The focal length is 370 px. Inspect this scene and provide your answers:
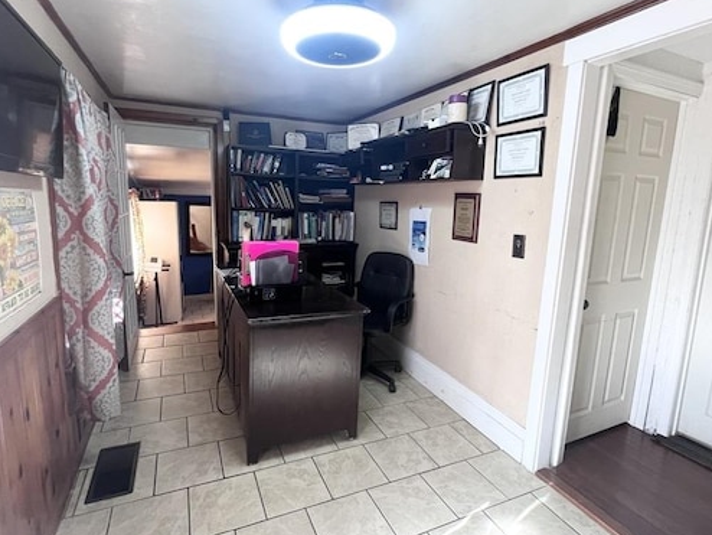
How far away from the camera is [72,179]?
1788 millimetres

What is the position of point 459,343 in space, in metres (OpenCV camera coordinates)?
(0.72, 0.53, 2.67)

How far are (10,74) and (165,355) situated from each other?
274 centimetres

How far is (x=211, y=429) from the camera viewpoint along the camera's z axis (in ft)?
7.62

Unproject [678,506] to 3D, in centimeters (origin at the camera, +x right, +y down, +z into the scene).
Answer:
(158, 117, 194)

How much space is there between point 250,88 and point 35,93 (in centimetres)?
181

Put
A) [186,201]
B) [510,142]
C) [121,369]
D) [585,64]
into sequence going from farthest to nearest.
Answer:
[186,201], [121,369], [510,142], [585,64]

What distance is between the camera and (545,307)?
200cm

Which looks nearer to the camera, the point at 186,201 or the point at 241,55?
the point at 241,55

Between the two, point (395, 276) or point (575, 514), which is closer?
point (575, 514)

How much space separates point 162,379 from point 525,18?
329cm

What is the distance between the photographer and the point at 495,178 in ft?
7.50

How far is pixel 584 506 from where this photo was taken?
1.89m

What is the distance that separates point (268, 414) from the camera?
203 cm

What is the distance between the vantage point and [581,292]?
1.99 meters

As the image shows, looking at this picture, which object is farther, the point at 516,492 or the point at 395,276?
the point at 395,276

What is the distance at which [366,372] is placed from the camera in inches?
123

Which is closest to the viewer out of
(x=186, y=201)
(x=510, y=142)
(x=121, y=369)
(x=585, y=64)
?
(x=585, y=64)

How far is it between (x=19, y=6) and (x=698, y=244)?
3.55m

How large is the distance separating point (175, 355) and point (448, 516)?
2.61 metres

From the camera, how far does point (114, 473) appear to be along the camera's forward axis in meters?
1.91

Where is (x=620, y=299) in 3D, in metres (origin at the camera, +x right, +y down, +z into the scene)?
(1.62, 0.19, 2.36)

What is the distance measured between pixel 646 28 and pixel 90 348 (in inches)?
117
